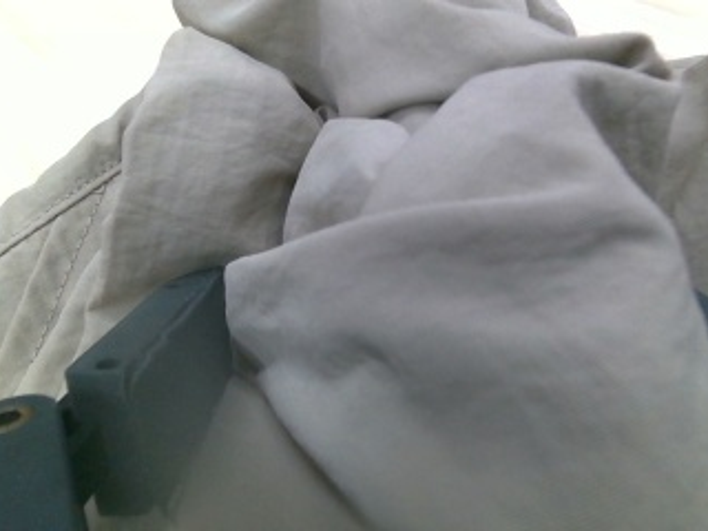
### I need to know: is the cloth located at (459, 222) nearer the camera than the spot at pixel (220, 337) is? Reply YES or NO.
YES.

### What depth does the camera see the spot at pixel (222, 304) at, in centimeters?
The spot at pixel (222, 304) sits about 8.6 cm away.

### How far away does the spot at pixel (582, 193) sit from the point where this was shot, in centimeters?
Depth: 6.2 cm.

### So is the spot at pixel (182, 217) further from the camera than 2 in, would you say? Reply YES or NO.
YES.

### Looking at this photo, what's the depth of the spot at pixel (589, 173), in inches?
2.5 in.

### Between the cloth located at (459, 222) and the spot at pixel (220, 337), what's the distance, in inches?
They're about 1.8 in apart.

